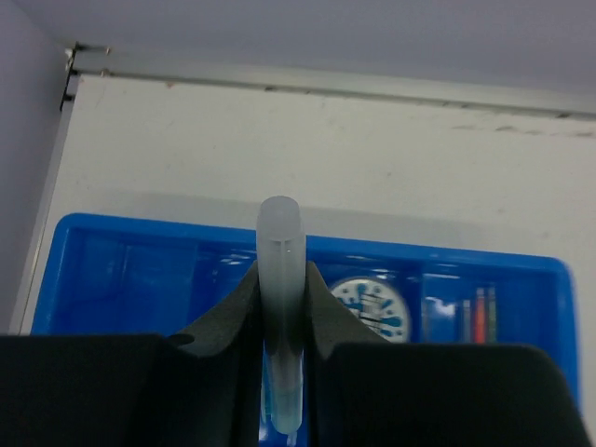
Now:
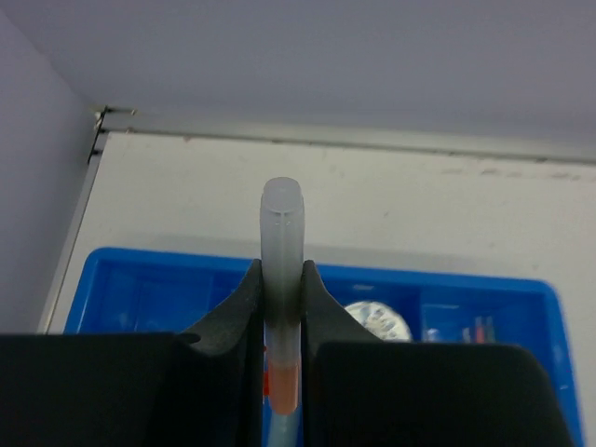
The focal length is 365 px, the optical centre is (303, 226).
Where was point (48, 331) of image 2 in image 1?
[30, 293]
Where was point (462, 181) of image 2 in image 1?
[474, 138]
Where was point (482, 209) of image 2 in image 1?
[494, 171]
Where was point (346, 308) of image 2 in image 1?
[341, 283]
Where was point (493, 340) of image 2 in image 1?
[495, 313]
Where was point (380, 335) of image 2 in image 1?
[378, 316]
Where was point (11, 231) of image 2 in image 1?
out of view
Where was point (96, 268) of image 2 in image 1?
[67, 237]
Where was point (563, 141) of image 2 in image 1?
[592, 93]
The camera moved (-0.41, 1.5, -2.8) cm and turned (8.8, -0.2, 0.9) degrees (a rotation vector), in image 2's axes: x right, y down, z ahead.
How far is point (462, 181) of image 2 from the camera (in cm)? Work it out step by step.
In image 1: (474, 138)
Lens distortion: small
Without the rotation = (474, 138) rotated by (-8.8, 0.2, -0.9) degrees = (470, 193)
Parallax in y = 193 − 181 = 12 px
Pixels from centre = 193 − 226 = -33 px
Depth = (focal length × move down − pixels from centre × move ahead) ÷ parallax = (365 × 1.5 − (-33) × (-2.8)) ÷ 12 = (547.5 − 92.4) ÷ 12 = 455.1 ÷ 12 = 37.9 cm
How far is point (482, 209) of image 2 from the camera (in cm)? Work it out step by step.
In image 1: (494, 171)
Lens distortion: small
Without the rotation = (494, 171) rotated by (-8.8, 0.2, -0.9) degrees = (493, 224)
Parallax in y = 224 − 209 = 15 px
Pixels from centre = 224 − 226 = -2 px
Depth = (focal length × move down − pixels from centre × move ahead) ÷ parallax = (365 × 1.5 − (-2) × (-2.8)) ÷ 15 = (547.5 − 5.6) ÷ 15 = 541.9 ÷ 15 = 36.1 cm
